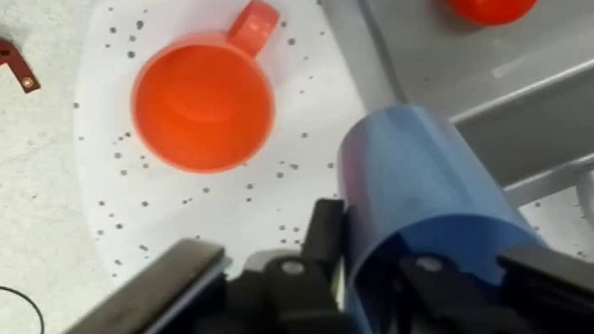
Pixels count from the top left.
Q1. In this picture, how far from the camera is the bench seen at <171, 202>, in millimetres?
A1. The camera is 321 millimetres from the bench seen at <171, 202>.

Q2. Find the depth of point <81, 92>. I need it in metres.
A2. The camera is 0.286 metres from point <81, 92>.

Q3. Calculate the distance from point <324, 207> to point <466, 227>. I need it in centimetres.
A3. roughly 4.1 centimetres

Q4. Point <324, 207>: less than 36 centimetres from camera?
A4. yes

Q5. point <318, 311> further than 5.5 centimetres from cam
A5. yes

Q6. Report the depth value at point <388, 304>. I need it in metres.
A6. 0.137 metres or so.

